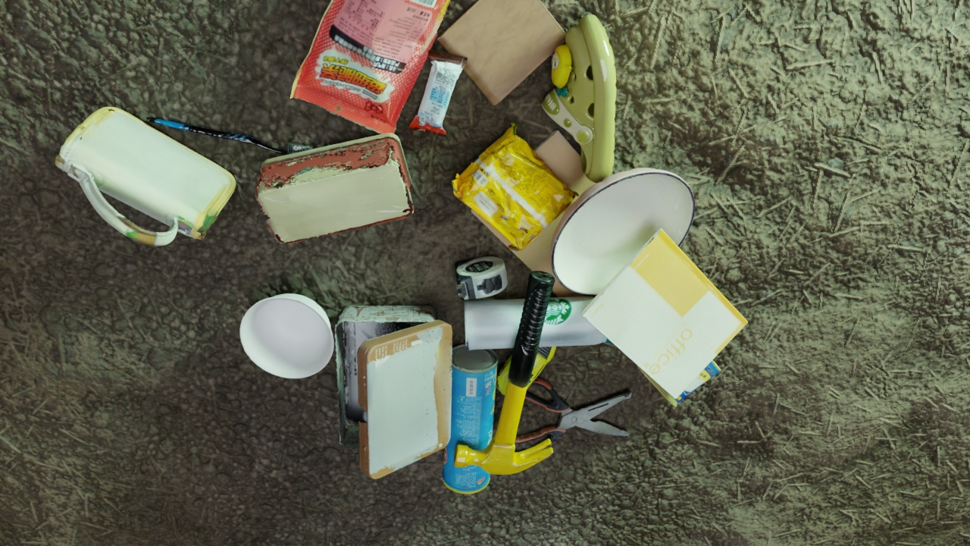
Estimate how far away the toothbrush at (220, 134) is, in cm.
81.0
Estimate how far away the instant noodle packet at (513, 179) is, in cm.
84.0
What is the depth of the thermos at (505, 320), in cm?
91.3
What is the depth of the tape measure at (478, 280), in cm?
88.6
